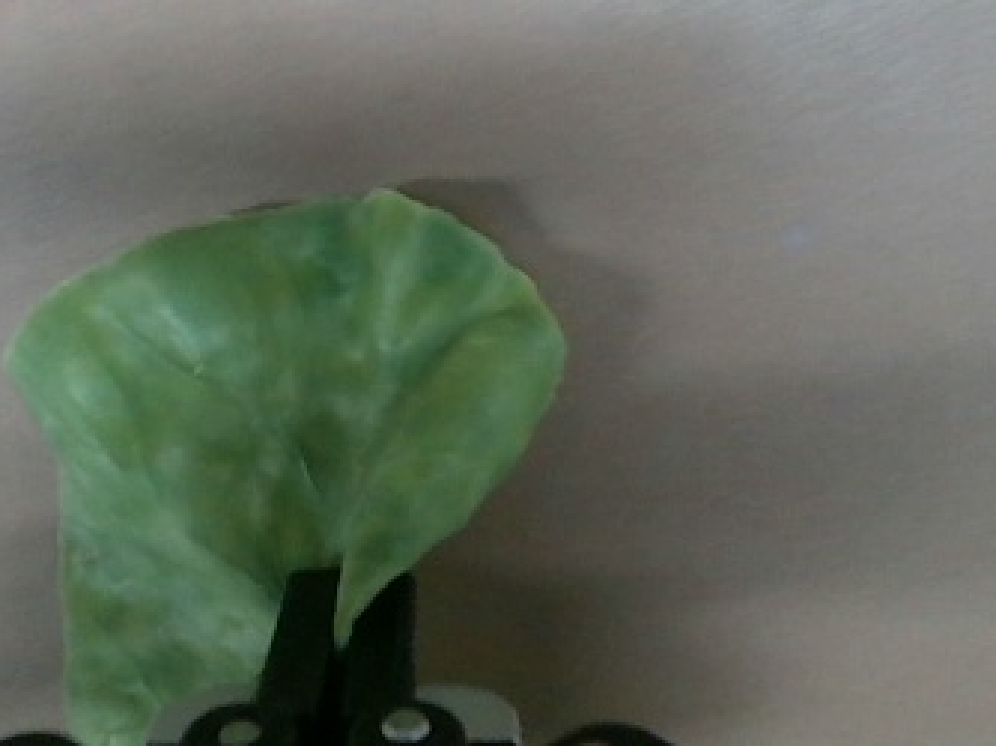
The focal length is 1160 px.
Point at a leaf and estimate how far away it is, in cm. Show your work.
Position in the image: (296, 386)
Endpoints: (61, 542), (525, 278)
Size in pixels = sqrt((525 - 61)^2 + (542 - 278)^2) = 534 px
Actual size: about 7.6 cm
Depth = focal length * actual size / size in pixels = 1160 * 7.6 / 534 = 16.5 cm
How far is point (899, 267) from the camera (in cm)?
16.0
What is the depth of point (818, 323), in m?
0.162
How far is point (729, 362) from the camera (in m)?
0.165
